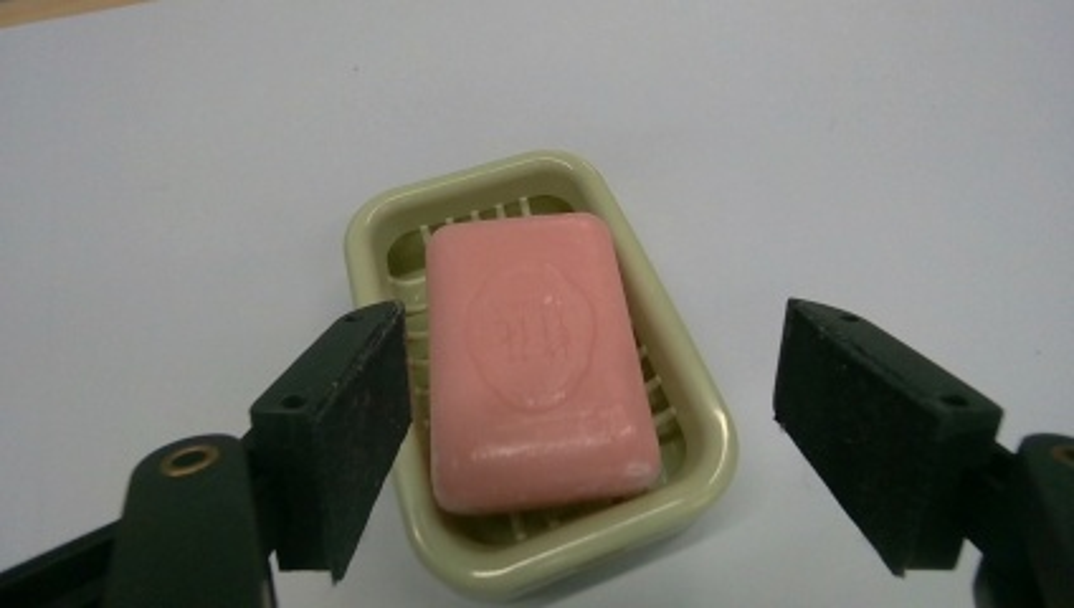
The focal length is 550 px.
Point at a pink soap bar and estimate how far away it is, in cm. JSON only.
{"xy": [543, 434], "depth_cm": 12.4}
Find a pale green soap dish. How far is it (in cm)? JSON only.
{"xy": [497, 556], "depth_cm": 12.4}
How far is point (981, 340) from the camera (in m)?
0.182
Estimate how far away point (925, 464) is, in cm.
6.8
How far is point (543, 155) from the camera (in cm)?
18.2
